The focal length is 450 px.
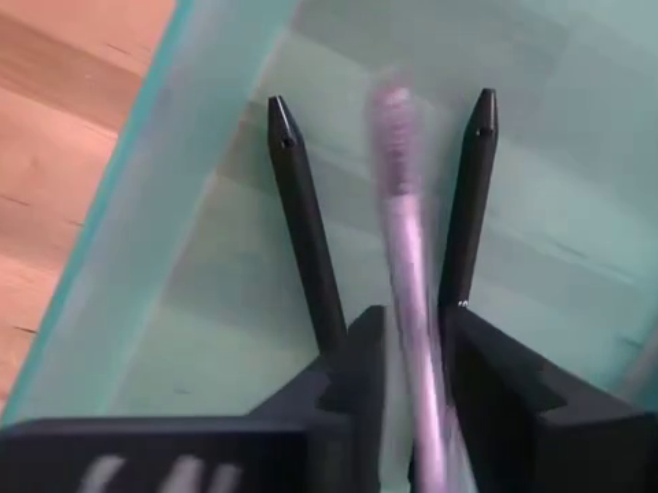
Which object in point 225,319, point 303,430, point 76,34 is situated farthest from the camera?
point 225,319

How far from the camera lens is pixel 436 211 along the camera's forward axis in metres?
0.14

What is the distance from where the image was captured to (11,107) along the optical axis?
123 millimetres

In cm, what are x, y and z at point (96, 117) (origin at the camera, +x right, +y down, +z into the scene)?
(-6.1, -3.5, 12.5)

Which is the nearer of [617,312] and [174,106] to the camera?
[174,106]

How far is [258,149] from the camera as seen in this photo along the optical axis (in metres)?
0.13

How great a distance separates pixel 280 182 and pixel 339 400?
0.08 metres

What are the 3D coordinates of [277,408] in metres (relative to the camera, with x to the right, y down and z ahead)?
(-0.007, 0.022, 0.061)

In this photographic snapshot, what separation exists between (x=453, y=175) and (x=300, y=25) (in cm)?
6.2

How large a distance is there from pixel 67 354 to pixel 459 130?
138mm

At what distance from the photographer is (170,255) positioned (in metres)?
0.14

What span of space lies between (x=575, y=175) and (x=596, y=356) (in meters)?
0.07

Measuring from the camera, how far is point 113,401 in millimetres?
150

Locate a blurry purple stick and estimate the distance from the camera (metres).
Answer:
[403, 233], 0.138 metres

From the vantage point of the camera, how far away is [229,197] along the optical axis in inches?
5.26

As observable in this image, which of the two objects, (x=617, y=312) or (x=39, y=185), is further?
(x=617, y=312)

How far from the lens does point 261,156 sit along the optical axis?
0.13 meters

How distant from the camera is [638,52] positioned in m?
0.13
